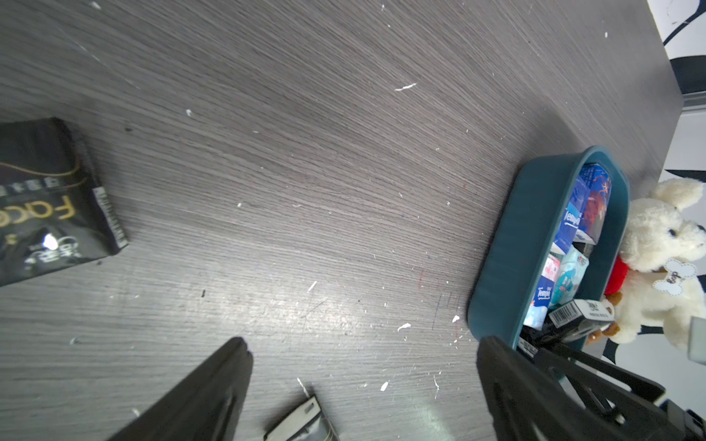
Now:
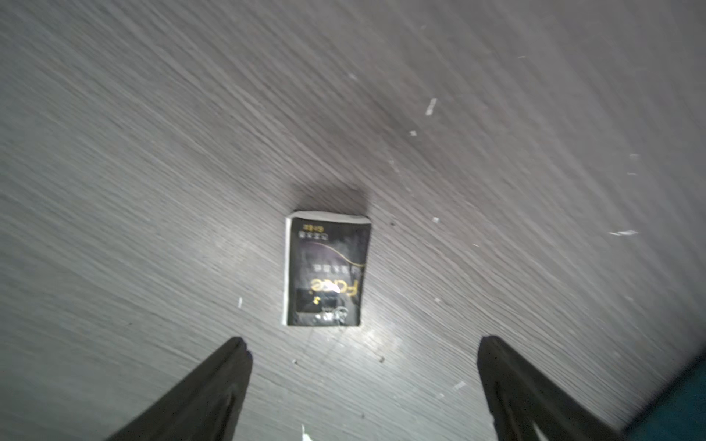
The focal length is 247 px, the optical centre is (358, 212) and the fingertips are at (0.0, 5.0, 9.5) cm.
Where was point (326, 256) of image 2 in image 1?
out of view
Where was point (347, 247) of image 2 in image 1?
[16, 152]
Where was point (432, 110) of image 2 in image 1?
out of view
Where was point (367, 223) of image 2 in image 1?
[47, 119]
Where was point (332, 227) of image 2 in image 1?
out of view
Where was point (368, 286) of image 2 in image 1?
[132, 214]
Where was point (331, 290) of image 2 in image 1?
[27, 219]
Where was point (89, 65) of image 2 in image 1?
out of view
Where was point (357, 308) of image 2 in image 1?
[97, 234]
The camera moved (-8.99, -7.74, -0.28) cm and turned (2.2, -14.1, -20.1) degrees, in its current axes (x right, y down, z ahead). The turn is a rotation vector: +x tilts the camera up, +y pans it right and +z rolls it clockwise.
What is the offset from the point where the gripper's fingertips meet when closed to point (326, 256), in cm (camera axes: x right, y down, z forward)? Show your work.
Same point in image 1: out of view, so can't triangulate
Depth by eye ≈ 13.6 cm
Right of the camera = (x - centre x) * depth / focal length = (326 - 358) * 13.6 / 247 = -1.8 cm
Down from the camera = (y - centre y) * depth / focal length = (256 - 212) * 13.6 / 247 = 2.4 cm
From the fingertips = (right, down, depth) - fingertips = (-1.8, 2.4, 13.6) - (0.0, 5.0, 9.5) = (-1.8, -2.6, 4.1) cm
Between the fingers? no
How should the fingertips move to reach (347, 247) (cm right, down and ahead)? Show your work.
Same point in image 1: (16, 152)
Lens distortion: small
Corrected for the turn = (16, 152) rotated by (-2.2, 14.1, 20.1) degrees = (180, 96)
Parallax in x = 180 - 347 = -167 px
Pixels from centre = 180 - 358 = -178 px
Depth = (focal length * move right - pixels from centre * move ahead) / parallax = (247 * (-8.99) - (-178) * (-0.28)) / (-167) = (-2220.53 - 49.84) / (-167) = -2270.37 / (-167) = 13.6 cm
Right of the camera = (x - centre x) * depth / focal length = (347 - 358) * 13.6 / 247 = -0.6 cm
Down from the camera = (y - centre y) * depth / focal length = (247 - 212) * 13.6 / 247 = 1.9 cm
From the fingertips = (right, down, depth) - fingertips = (-0.6, 1.9, 13.6) - (0.0, 5.0, 9.5) = (-0.6, -3.1, 4.1) cm
Between the fingers? no
